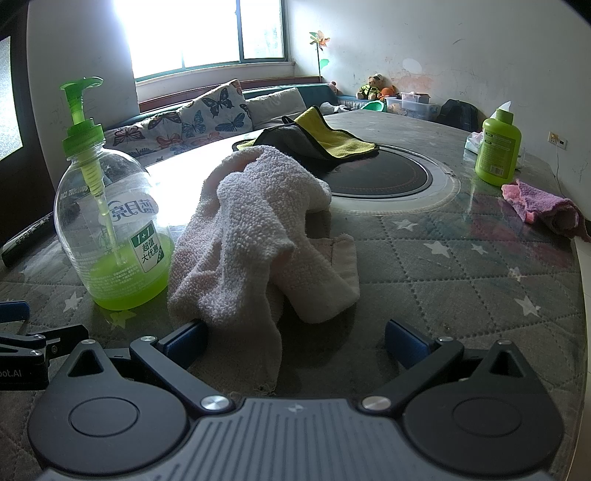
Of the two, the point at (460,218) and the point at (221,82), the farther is the point at (221,82).
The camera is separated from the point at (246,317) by 11 cm.
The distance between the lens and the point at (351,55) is 213 cm.
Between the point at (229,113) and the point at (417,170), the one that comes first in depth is the point at (417,170).
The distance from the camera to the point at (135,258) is 15 cm.
